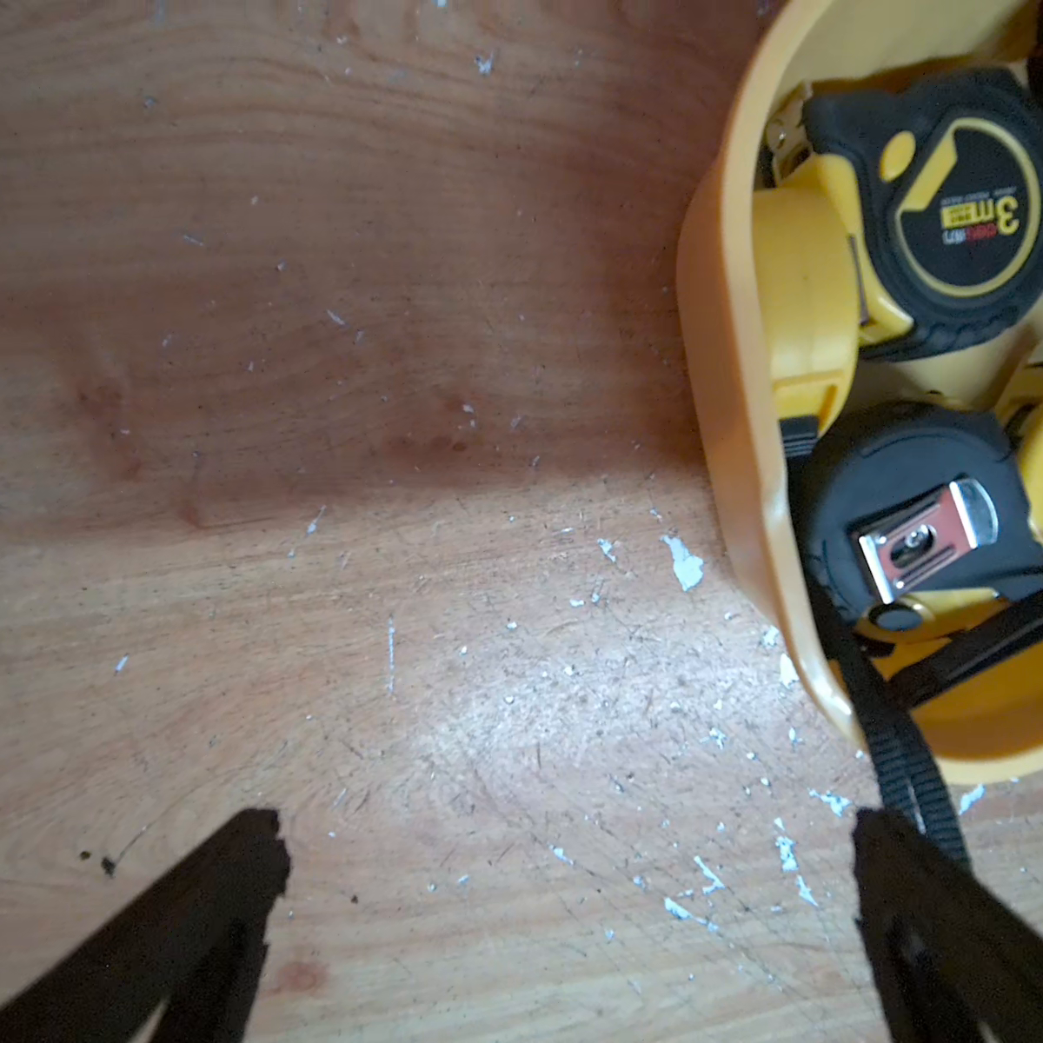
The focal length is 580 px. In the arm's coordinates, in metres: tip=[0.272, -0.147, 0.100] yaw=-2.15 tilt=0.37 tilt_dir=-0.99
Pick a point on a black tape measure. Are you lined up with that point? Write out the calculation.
Black tape measure: at (934, 164)
Going straight down, the gripper lands at: (512, 644)
Gap right in the picture ≈ 0.099 m
Gap up in the picture ≈ 0.120 m
Picture right, in the arm's axes = (cos(yaw), sin(yaw)) = (cos(-2.15), sin(-2.15)) = (-0.547, -0.837)
Picture up, in the arm's axes = (-sin(yaw), cos(yaw)) = (0.837, -0.547)
Move = gap right * picture right + gap up * picture up = 0.099 * (-0.547, -0.837) + 0.120 * (0.837, -0.547) = (0.046, -0.149) m
New position = tip + move = (0.272, -0.147) + (0.046, -0.149) = (0.318, -0.296) m
Length of the move = sqrt(0.046^2 + (-0.149)^2) = 0.156 m
Lined up (within 0.02 m)? 0.156 >= 0.02, so no
